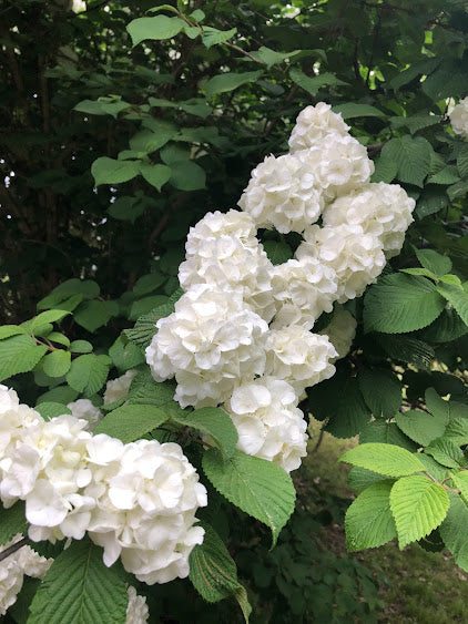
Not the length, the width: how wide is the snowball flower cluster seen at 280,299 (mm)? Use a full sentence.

For the snowball flower cluster seen at 280,299, the width is 132 mm.

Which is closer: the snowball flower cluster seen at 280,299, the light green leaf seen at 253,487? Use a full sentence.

From the camera's viewpoint, the closer of the snowball flower cluster seen at 280,299 and the light green leaf seen at 253,487 is the light green leaf.

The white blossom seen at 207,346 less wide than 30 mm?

No

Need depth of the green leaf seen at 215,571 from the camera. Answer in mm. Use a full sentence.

The camera is separated from the green leaf seen at 215,571 by 400 mm.

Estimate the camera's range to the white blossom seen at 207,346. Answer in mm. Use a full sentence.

Seen from the camera, the white blossom seen at 207,346 lies at a depth of 449 mm.

